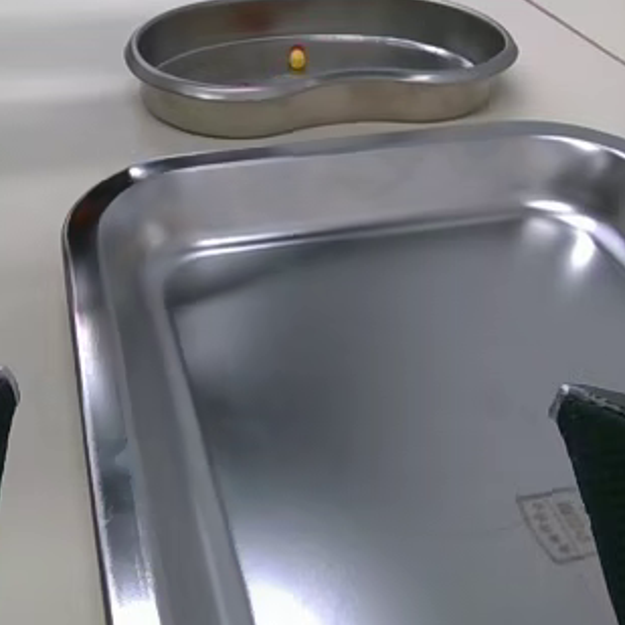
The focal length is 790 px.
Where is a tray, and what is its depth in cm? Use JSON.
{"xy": [253, 87], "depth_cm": 32.0}
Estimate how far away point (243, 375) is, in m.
0.227
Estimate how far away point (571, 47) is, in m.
0.406
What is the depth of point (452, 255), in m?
0.270
